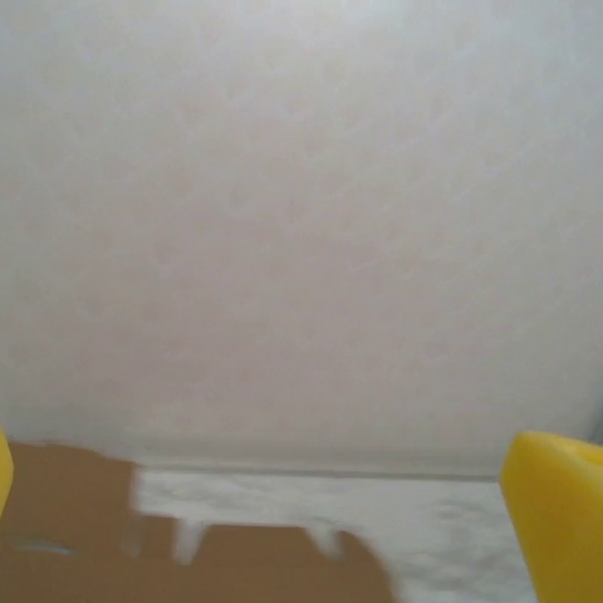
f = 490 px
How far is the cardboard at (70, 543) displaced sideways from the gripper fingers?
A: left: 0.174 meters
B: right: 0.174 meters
A
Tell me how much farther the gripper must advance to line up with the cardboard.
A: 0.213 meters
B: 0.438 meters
A
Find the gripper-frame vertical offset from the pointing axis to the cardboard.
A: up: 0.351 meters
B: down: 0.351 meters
B
